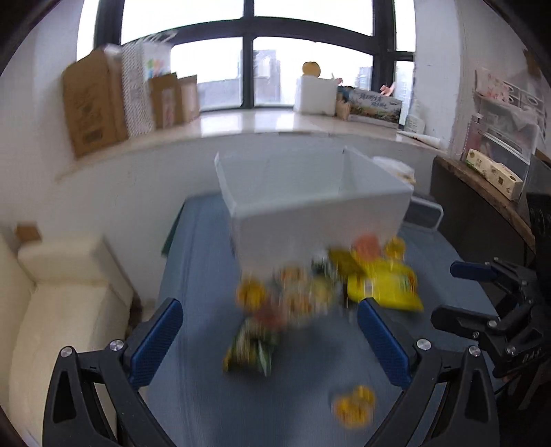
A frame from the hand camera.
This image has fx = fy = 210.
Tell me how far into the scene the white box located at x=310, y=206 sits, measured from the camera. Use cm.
23.0cm
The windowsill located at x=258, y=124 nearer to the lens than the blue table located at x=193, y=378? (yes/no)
No
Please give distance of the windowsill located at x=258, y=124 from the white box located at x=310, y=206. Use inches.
17.9in
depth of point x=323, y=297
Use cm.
24.1cm
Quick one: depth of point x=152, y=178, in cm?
49.2cm
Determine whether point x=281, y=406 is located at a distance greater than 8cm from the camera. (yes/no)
Yes
